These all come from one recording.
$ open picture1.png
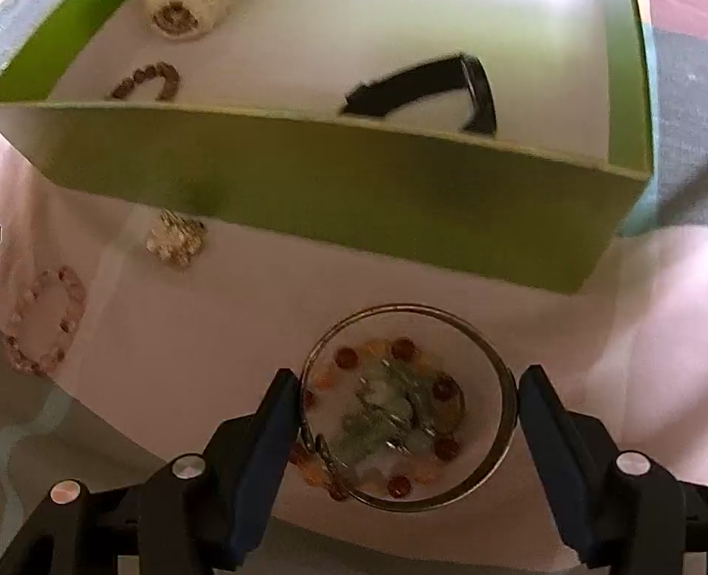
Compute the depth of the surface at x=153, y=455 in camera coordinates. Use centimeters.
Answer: 15.4cm
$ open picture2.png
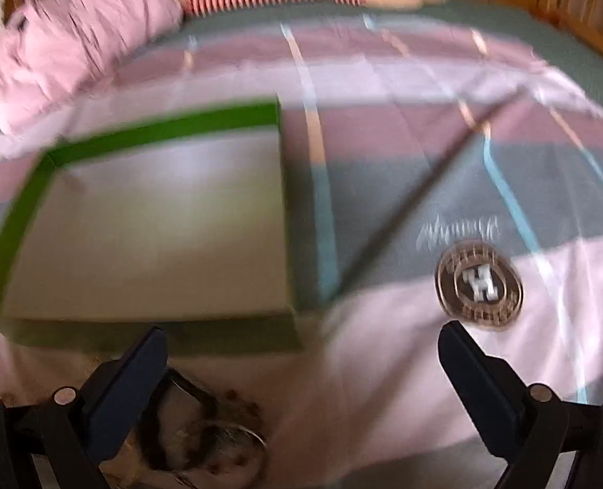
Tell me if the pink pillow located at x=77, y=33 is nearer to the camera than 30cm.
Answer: No
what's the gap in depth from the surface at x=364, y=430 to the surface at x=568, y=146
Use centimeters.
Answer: 15.3cm
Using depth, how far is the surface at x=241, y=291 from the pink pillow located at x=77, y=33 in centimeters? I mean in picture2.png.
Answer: 67.3cm
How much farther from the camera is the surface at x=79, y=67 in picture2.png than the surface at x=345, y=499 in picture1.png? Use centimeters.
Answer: 34.8cm
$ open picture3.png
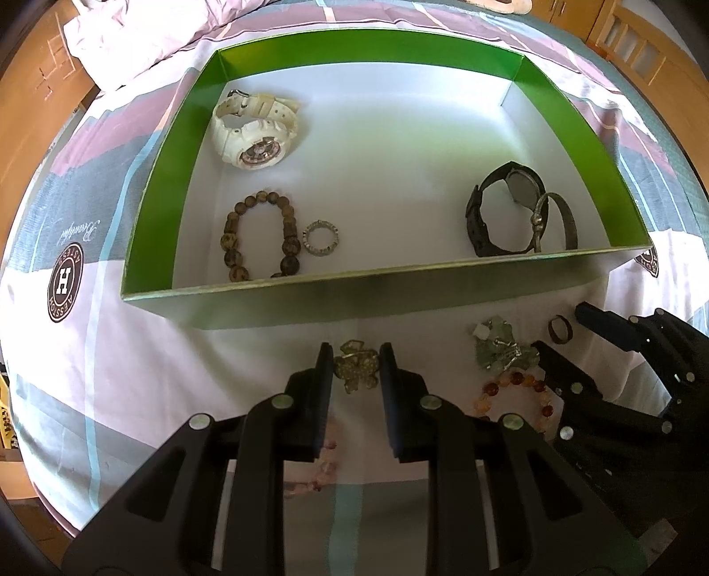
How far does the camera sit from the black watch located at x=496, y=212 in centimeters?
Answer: 17.1cm
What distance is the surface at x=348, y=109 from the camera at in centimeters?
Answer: 20.1cm
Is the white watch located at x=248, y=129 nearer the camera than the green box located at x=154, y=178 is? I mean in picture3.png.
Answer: No
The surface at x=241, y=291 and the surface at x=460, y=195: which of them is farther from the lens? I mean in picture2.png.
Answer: The surface at x=460, y=195
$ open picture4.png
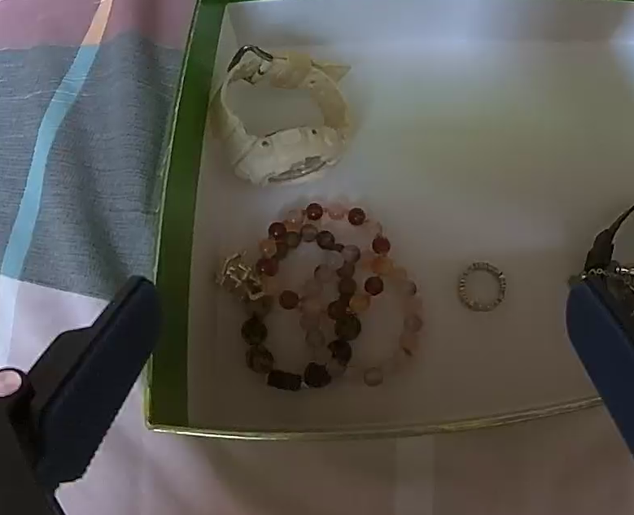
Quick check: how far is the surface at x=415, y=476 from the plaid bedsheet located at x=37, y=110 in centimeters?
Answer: 28.1cm
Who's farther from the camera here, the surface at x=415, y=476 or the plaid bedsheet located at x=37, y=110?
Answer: The plaid bedsheet located at x=37, y=110
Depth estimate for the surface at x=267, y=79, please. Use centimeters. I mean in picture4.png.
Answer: 22.1cm
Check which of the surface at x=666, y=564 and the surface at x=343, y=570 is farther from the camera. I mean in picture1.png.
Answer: The surface at x=343, y=570
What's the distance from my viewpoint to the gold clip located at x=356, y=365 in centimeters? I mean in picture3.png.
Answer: 12.2cm
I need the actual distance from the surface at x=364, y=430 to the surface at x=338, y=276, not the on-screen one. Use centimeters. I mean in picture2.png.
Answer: 11.6cm
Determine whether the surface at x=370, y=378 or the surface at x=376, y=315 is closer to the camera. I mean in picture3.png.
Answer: The surface at x=370, y=378
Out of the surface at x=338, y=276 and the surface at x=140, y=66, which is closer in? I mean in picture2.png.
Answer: The surface at x=338, y=276
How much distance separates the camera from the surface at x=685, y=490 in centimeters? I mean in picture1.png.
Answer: 6.4cm
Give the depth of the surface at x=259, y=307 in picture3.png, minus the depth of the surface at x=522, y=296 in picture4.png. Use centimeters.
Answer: -11.1cm
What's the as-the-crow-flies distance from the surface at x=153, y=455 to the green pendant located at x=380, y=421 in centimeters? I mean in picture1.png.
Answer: 8.9cm
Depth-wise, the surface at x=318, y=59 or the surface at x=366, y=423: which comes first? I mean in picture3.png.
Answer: The surface at x=366, y=423
